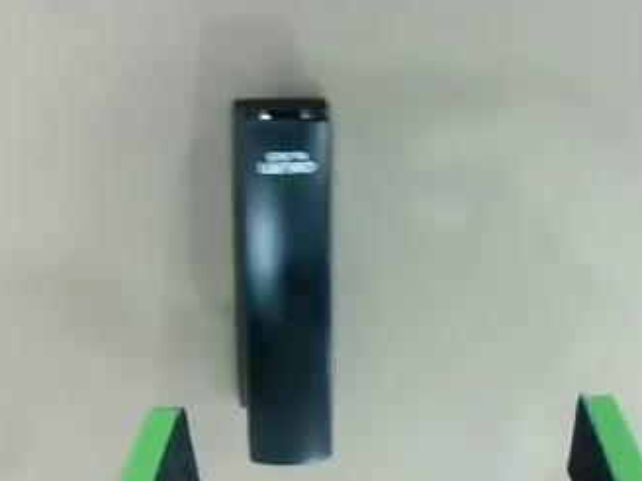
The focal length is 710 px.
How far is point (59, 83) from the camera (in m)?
0.221
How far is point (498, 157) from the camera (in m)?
0.259
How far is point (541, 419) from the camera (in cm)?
30.2
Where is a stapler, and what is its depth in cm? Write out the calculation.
Location: (284, 300)
Endpoints: (235, 282), (329, 282)
Size in pixels = 329 - 235 = 94 px
Physical size ≈ 2.9 cm
Distance from the camera = focal length * physical size / size in pixels = 710 * 2.9 / 94 = 21.9 cm
